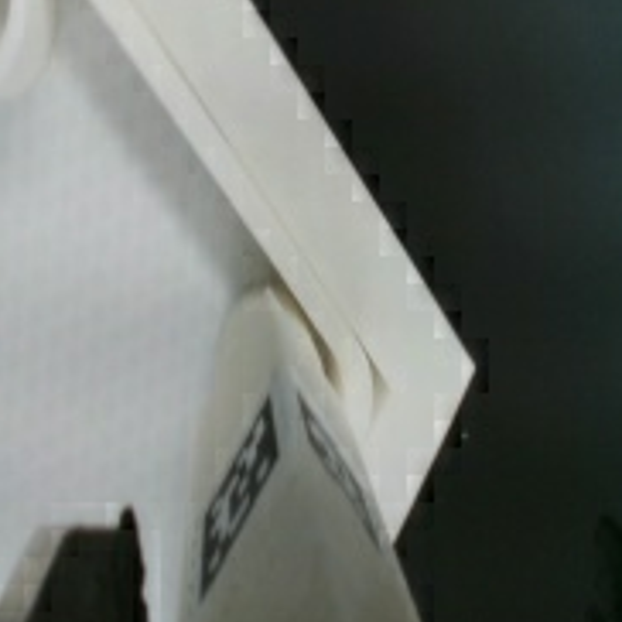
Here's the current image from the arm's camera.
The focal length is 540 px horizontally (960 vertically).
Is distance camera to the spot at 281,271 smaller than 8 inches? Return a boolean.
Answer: true
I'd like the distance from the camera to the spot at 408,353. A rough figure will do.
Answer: About 6 inches.
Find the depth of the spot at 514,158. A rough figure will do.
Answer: Its depth is about 7 inches.
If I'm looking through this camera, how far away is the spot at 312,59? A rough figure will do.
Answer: About 7 inches.
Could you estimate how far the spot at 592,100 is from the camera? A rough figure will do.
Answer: That's 8 inches.
